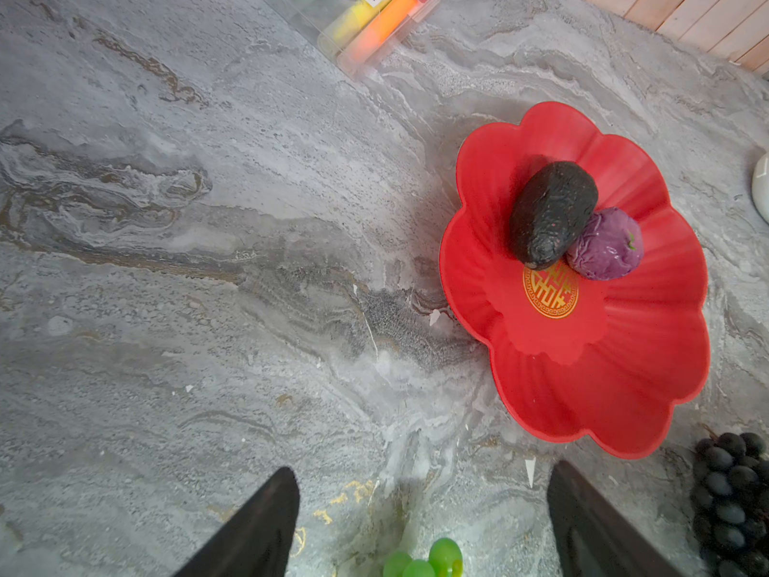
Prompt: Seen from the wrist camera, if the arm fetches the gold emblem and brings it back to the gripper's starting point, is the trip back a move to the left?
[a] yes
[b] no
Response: a

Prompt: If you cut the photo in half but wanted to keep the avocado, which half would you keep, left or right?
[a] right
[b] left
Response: a

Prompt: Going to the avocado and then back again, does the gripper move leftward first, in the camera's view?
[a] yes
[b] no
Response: b

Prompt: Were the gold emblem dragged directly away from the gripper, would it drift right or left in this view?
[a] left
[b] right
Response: b

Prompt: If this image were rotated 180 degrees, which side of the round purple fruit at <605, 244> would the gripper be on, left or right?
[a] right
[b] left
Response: a

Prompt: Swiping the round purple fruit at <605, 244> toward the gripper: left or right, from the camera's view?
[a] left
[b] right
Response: a

